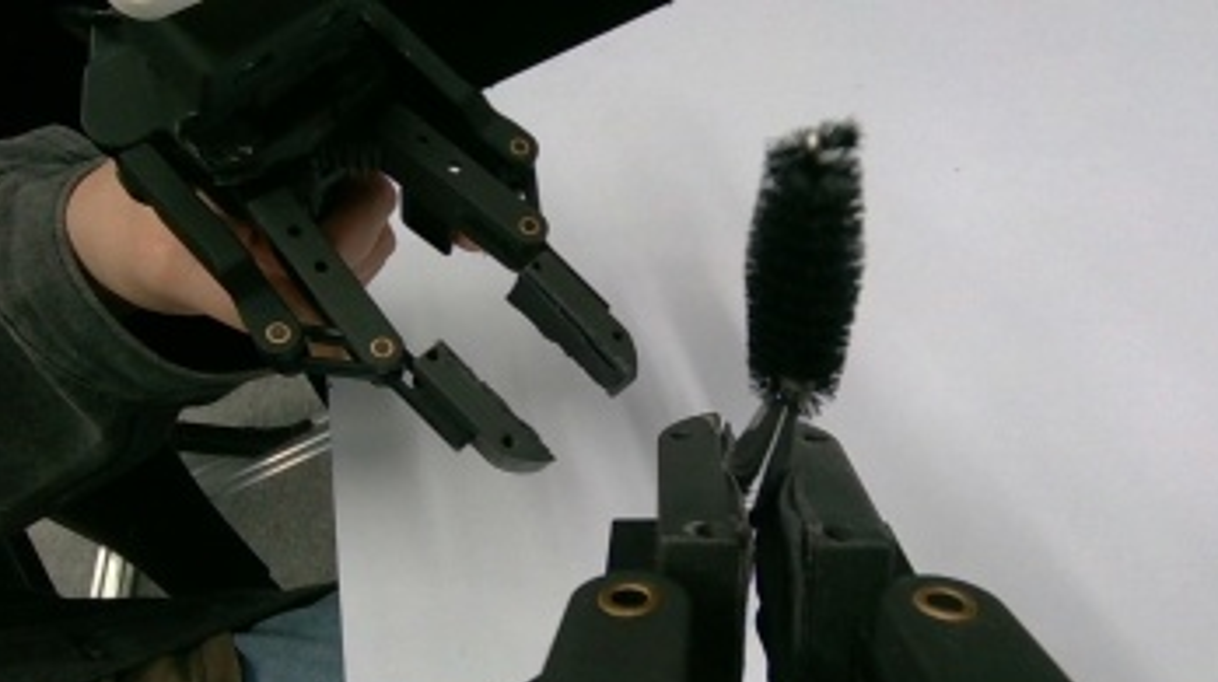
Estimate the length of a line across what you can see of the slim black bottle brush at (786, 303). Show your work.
Physical span ≈ 1.2 cm
Endpoints: (746, 300), (851, 308)
Apparent span = √((851 − 746)² + (308 − 300)²) = 105 px
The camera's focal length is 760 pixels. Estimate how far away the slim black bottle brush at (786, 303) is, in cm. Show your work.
Depth = focal length × physical span / apparent span = 760 × 1.2 / 105 = 8.7 cm
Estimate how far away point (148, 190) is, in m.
0.17
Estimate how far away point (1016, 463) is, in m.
0.24
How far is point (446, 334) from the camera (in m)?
0.36
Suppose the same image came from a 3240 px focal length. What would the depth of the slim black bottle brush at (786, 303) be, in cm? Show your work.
Depth = focal length × physical span / apparent span = 3240 × 1.2 / 105 = 37.0 cm
